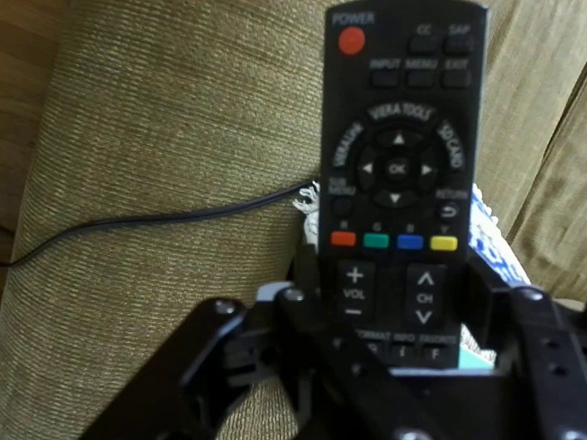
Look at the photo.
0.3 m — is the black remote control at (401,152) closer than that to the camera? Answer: yes
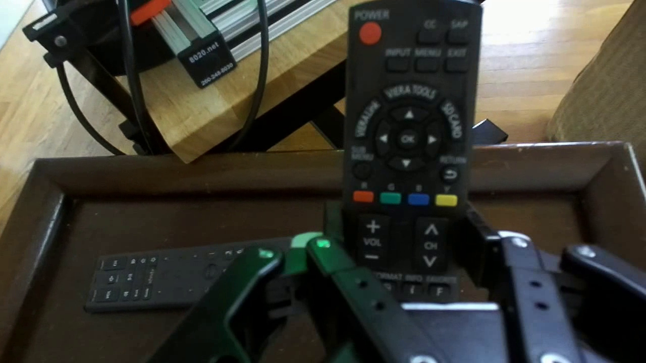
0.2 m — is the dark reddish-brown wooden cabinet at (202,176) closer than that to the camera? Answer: no
